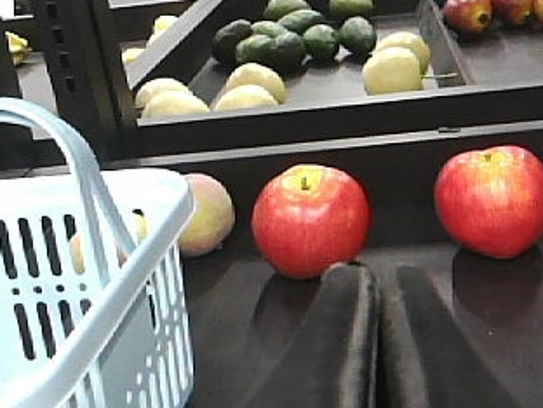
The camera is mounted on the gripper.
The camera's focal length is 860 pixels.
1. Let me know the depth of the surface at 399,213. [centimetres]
About 81.4 cm.
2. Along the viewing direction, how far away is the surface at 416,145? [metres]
I'd estimate 0.795 m.
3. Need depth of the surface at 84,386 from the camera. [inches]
Roughly 17.3 in from the viewpoint.
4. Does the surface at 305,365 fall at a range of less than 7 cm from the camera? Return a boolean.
False
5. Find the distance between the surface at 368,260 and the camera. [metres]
The surface at 368,260 sits about 0.745 m away.
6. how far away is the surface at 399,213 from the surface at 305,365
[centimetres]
Around 73.3 cm, point to point.
